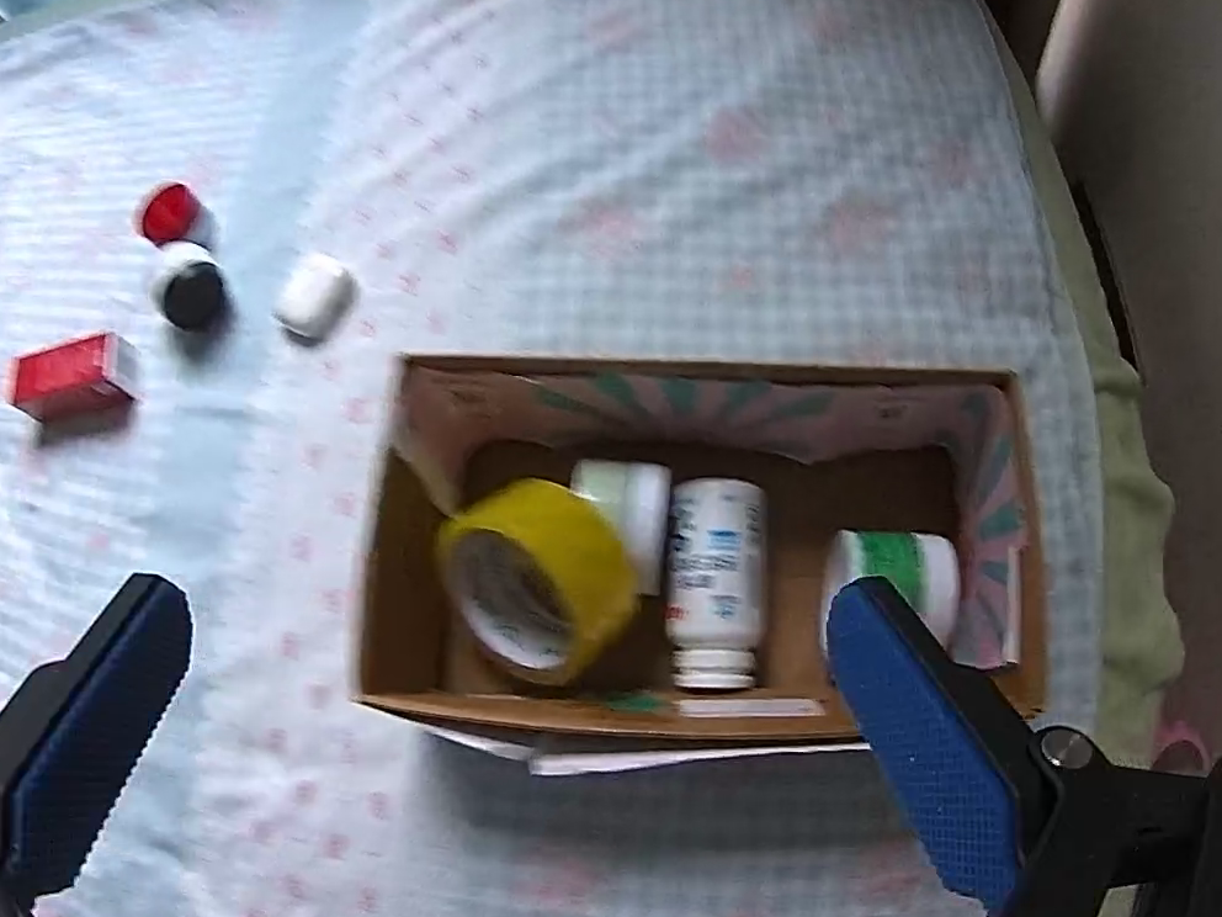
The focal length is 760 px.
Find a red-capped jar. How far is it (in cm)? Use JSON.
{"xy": [171, 213], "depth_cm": 54.0}
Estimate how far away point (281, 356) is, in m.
0.51
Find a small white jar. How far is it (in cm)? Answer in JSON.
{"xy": [627, 497], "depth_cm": 36.1}
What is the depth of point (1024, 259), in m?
0.42
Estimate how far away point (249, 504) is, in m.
0.47
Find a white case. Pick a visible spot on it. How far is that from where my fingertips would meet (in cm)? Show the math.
Where the fingertips would meet: pixel (511, 577), depth ≈ 12.9 cm
White case: pixel (313, 296), depth ≈ 50.7 cm
Forward = object depth − fingertip depth = 50.7 − 12.9 = 37.8 cm
Right of the fingertips ≈ -13.2 cm
Down from the fingertips ≈ -8.6 cm
Total distance = √(forward² + right² + down²) = √(37.8² + (-13.2)² + (-8.6)²) = 41.0 cm
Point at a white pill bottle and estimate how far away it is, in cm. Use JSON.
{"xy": [713, 577], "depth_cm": 35.2}
